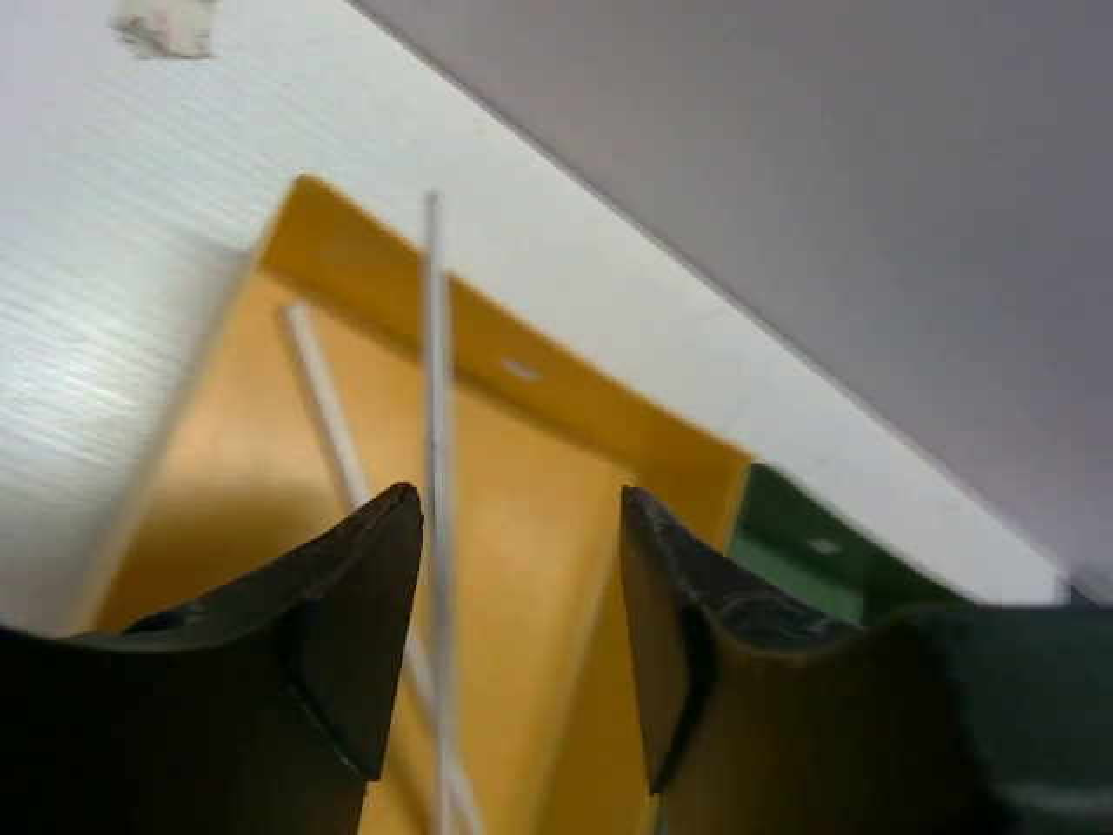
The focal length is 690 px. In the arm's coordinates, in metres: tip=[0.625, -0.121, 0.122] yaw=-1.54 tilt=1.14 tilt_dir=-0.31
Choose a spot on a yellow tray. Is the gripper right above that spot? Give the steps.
Yellow tray: at (538, 392)
Going straight down, the gripper lands at: (350, 508)
Gap right in the picture ~ 0.059 m
Gap up in the picture ~ 0.042 m
Picture right, in the arm's axes = (cos(yaw), sin(yaw)) = (cos(-1.54), sin(-1.54)) = (0.031, -1.000)
Picture up, in the arm's axes = (-sin(yaw), cos(yaw)) = (1.000, 0.031)
Move = gap right * picture right + gap up * picture up = 0.059 * (0.031, -1.000) + 0.042 * (1.000, 0.031) = (0.044, -0.058) m
Goal = tip + move = (0.625, -0.121) + (0.044, -0.058) = (0.669, -0.179) m
Length of the move = sqrt(0.044**2 + (-0.058)**2) = 0.073 m
Lined up (within 0.02 m)? 0.073 >= 0.02, so no
